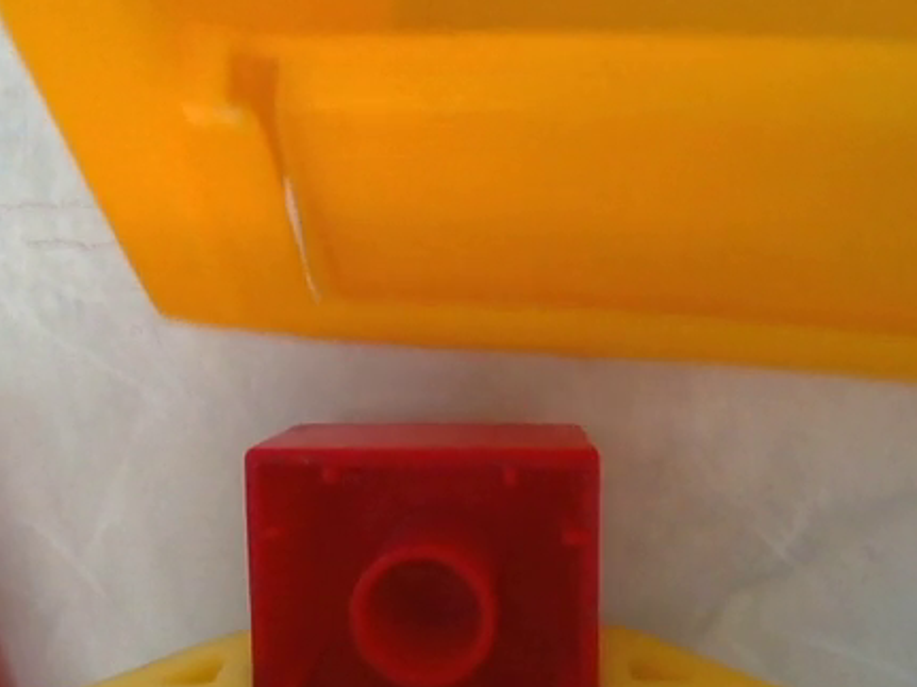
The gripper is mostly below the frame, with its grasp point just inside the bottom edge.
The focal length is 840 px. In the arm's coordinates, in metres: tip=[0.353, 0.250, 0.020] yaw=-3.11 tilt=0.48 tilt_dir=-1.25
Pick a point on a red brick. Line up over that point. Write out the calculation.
Red brick: pixel (422, 634)
Where the gripper would land: (424, 675)
Gap right in the picture ≈ 0.002 m
Gap up in the picture ≈ 0.009 m
Picture right, in the arm's axes = (cos(yaw), sin(yaw)) = (cos(-3.11), sin(-3.11)) = (-1.000, -0.032)
Picture up, in the arm's axes = (-sin(yaw), cos(yaw)) = (0.032, -1.000)
Move = gap right × picture right + gap up × picture up = 0.002 × (-1.000, -0.032) + 0.009 × (0.032, -1.000) = (-0.002, -0.009) m
Goal = tip + move = (0.353, 0.250) + (-0.002, -0.009) = (0.351, 0.241) m
Distance to move = √((-0.002)² + (-0.009)²) = 0.009 m
Lined up already (within 0.02 m)? 0.009 < 0.02, so yes
